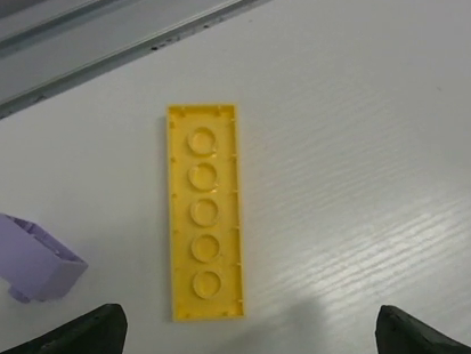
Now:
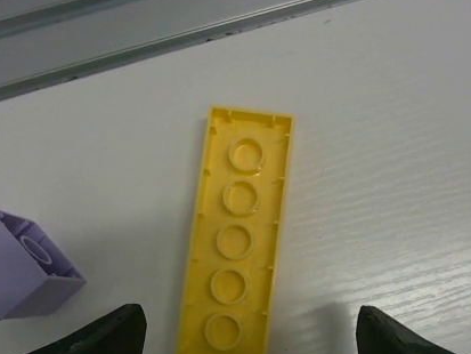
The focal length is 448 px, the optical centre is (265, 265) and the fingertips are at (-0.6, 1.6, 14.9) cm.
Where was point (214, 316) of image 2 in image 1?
[198, 274]
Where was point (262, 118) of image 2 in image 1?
[210, 108]
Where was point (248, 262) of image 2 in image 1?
[218, 225]
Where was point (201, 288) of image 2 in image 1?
[184, 252]
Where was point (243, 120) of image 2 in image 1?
[195, 113]
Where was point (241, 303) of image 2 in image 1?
[218, 260]
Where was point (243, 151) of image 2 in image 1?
[199, 138]
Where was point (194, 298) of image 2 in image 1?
[179, 260]
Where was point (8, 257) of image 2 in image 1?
[27, 250]
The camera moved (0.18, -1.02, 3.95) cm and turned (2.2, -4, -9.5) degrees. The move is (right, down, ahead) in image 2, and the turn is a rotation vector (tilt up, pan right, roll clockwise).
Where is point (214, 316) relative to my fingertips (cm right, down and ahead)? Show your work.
Same point in image 1: (198, 274)
Lens distortion: small
With the camera's turn undone = (198, 274) rotated by (-2.2, 4, 9.5) degrees = (228, 282)
Parallax in y = 282 - 316 = -34 px
Pixels from centre = 282 - 265 = 17 px
Depth = (focal length × move down - pixels from centre × move ahead) / parallax = (448 × (-1.02) - 17 × 3.95) / (-34) = (-456.96 - 67.15) / (-34) = -524.11 / (-34) = 15.4 cm
Right of the camera = (x - centre x) × depth / focal length = (214 - 265) × 15.4 / 448 = -1.8 cm
Down from the camera = (y - centre y) × depth / focal length = (316 - 265) × 15.4 / 448 = 1.8 cm
Offset = (right, down, depth) - fingertips = (-1.8, 1.8, 15.4) - (-0.6, 1.6, 14.9) = (-1.2, 0.2, 0.5) cm
Between the fingers? yes
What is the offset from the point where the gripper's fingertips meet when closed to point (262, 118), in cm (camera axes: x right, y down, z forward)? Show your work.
Same point in image 1: (210, 108)
Lens distortion: small
With the camera's turn undone = (210, 108) rotated by (-2.2, 4, 9.5) degrees = (267, 123)
Parallax in x = 267 - 262 = 5 px, too small to triangulate
Depth by eye ≈ 16.2 cm
Right of the camera = (x - centre x) × depth / focal length = (262 - 265) × 16.2 / 448 = -0.1 cm
Down from the camera = (y - centre y) × depth / focal length = (118 - 265) × 16.2 / 448 = -5.3 cm
Offset = (right, down, depth) - fingertips = (-0.1, -5.3, 16.2) - (-0.6, 1.6, 14.9) = (0.5, -6.9, 1.3) cm
Between the fingers? no
